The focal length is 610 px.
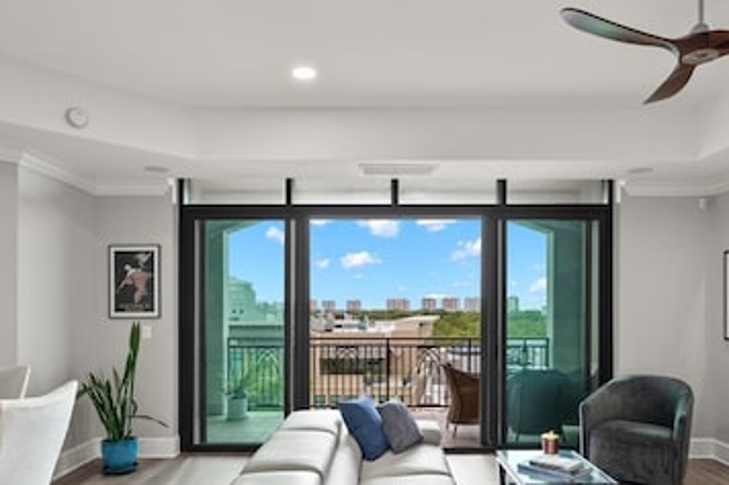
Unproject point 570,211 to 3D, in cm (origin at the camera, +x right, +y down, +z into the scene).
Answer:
(189, -26, 563)

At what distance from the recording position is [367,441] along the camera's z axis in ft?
12.2

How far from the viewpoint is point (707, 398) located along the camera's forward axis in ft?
17.4

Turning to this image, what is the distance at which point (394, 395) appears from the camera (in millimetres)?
6999

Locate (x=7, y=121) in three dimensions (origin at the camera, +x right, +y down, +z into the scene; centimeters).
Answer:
(-216, -71, 383)

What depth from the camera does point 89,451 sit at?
17.0ft

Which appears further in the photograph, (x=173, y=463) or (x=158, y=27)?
(x=173, y=463)

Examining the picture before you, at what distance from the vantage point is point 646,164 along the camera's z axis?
4747 millimetres

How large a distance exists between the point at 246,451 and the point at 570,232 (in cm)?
360

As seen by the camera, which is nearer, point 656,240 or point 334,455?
point 334,455

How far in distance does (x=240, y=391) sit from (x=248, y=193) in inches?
72.5

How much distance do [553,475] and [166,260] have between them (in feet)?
12.4

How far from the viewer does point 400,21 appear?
128 inches

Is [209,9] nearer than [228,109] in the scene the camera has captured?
Yes

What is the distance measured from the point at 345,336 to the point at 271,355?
4.45ft

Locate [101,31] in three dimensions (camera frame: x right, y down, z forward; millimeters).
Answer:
(-1403, -1106, 3427)

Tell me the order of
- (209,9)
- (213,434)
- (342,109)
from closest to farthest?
(209,9) < (342,109) < (213,434)

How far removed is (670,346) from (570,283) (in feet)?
3.38

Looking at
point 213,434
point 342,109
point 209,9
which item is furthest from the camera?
point 213,434

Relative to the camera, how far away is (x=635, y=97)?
4392 mm

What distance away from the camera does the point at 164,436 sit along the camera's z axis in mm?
5364

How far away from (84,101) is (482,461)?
13.6 ft

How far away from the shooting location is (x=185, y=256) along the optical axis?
5631 mm
